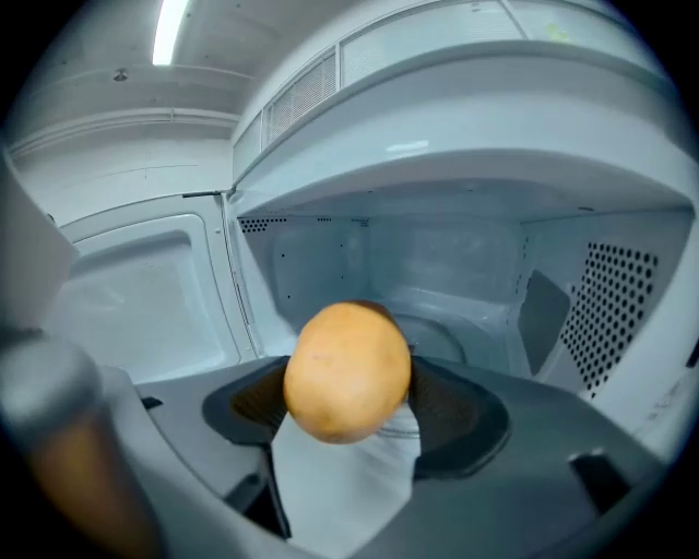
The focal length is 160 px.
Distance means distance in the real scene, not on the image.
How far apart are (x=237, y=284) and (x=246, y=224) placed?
70 mm

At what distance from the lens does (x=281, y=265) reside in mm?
210

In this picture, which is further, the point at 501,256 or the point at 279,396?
the point at 501,256

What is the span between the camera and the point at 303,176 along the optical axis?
71 millimetres

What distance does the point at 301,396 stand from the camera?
0.199ft

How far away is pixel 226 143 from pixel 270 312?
10.568 ft

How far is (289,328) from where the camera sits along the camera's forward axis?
0.23 m

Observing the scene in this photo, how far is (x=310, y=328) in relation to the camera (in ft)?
0.28

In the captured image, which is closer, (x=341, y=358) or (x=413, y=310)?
(x=341, y=358)

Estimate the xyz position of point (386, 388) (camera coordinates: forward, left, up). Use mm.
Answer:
(63, -16, -48)

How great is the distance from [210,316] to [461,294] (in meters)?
0.40

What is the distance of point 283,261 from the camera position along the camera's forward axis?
8.33 inches

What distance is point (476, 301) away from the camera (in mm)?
263

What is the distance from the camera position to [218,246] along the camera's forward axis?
0.491 feet

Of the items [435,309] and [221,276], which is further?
[435,309]

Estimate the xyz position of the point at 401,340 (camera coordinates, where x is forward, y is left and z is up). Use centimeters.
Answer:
(8.2, -2.7, -3.3)

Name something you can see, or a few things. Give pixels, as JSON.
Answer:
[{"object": "glass turntable", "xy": [437, 334]}]

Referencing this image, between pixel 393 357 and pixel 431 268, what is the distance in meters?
0.28
